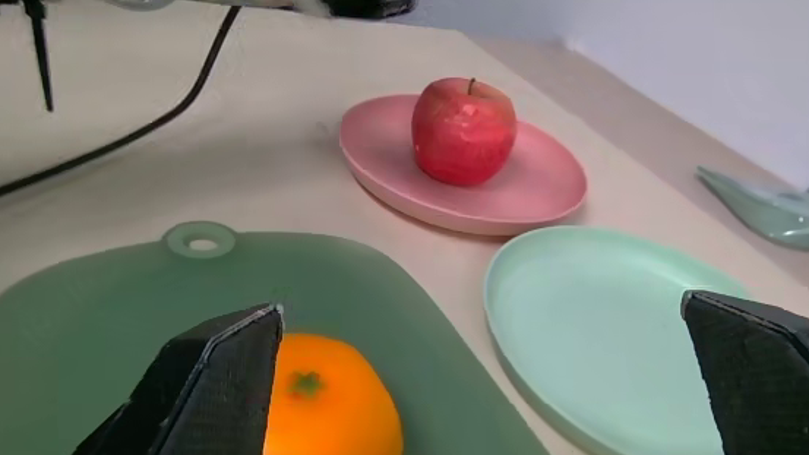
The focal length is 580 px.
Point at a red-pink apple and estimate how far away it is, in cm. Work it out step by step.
Position in the image: (465, 130)
Edges: (464, 78), (464, 186)
Apparent size = 186 - 78 = 108 px
True size ~ 7.9 cm
Distance from the camera = focal length * true size / apparent size = 580 * 7.9 / 108 = 42.4 cm
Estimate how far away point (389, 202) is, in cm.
38.5
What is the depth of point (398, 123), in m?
0.487
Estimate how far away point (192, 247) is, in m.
0.311
